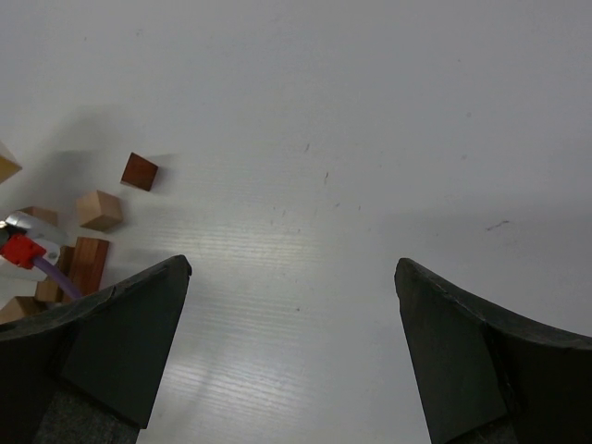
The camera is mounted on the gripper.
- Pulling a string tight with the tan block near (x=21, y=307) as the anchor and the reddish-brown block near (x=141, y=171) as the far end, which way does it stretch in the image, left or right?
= right
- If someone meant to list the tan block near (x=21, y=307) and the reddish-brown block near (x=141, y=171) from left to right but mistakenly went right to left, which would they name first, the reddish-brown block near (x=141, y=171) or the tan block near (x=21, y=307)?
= the reddish-brown block
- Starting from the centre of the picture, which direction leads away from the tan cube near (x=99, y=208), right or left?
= right
